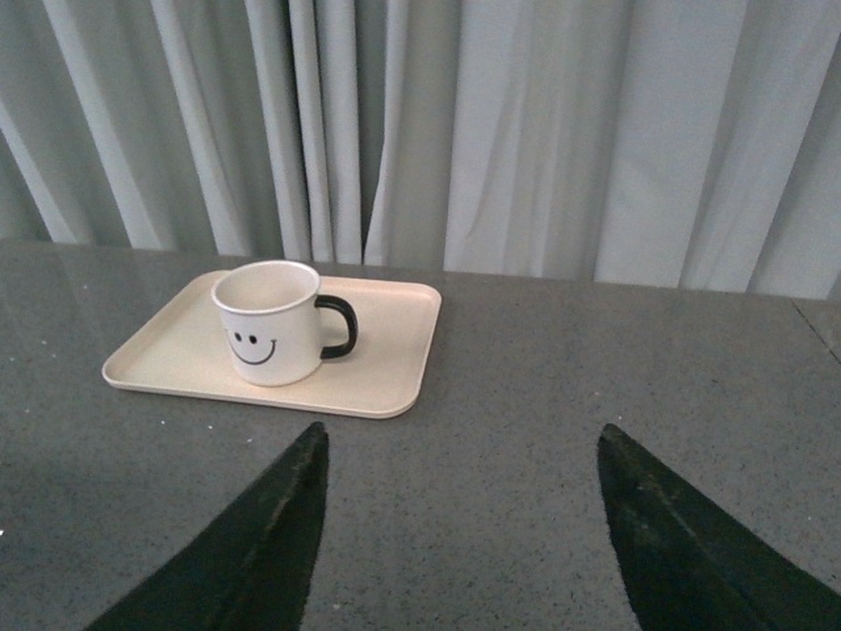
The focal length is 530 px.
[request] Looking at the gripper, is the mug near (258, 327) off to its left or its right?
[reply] Confirmed: left.
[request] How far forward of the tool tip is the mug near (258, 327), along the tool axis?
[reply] 29.9 cm ahead.
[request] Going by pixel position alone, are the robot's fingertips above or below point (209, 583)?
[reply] In the picture, the robot's fingertips are above point (209, 583).
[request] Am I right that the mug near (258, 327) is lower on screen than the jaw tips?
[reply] No.
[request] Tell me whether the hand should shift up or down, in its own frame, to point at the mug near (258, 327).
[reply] It's down in the gripper's frame.
